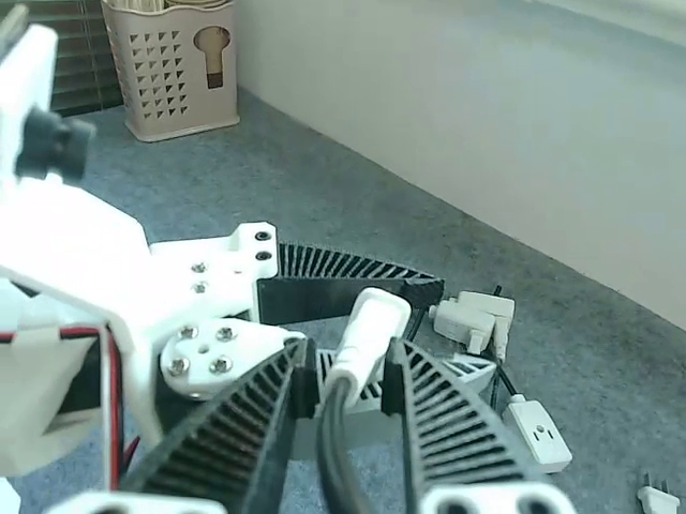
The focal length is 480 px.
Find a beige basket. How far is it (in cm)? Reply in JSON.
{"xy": [177, 64], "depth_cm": 61.8}
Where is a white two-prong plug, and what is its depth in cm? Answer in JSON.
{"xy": [364, 321], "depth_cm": 14.2}
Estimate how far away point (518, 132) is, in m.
0.529
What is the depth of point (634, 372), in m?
0.397
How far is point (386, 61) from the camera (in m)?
0.601
